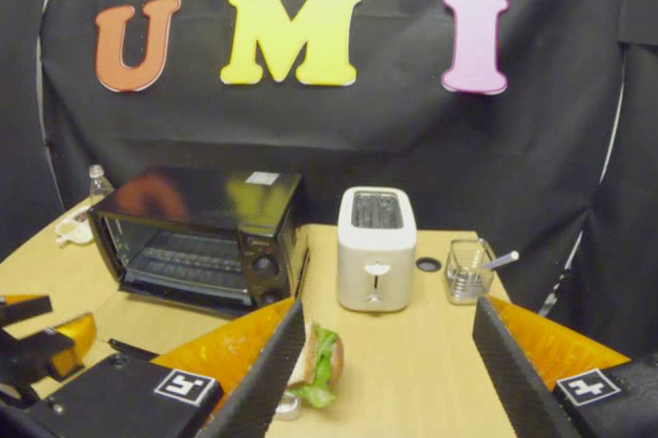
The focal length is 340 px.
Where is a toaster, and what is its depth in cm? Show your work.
Pixel: (376, 234)
Edge pixels: (338, 249), (414, 249)
Span in pixels = 414 - 338 = 76 px
Real span ~ 11.4 cm
Distance = focal length * real span / span in pixels = 340 * 11.4 / 76 = 51.0 cm
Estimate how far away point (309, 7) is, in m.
0.724
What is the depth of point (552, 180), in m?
0.845
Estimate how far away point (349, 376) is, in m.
0.392
